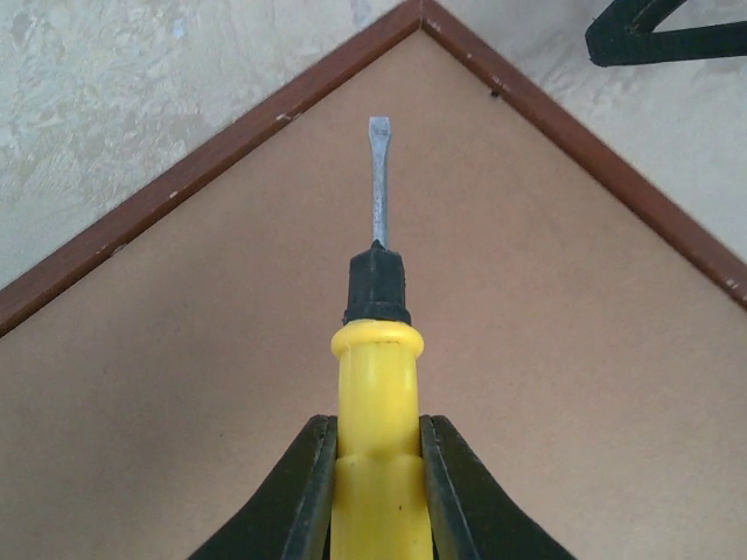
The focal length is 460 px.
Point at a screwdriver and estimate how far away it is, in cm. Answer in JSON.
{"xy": [379, 504], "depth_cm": 6.7}
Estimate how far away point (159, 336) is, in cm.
22.0
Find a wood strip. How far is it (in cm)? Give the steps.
Location: (605, 166)
Endpoints: (578, 162), (598, 138)
Size in pixels = sqrt((598 - 578)^2 + (162 - 138)^2) = 31 px
Physical size ≈ 1.7 cm
Depth = focal length * physical size / size in pixels = 460 * 1.7 / 31 = 25.2 cm
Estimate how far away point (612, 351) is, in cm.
22.0
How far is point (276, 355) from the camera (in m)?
0.219
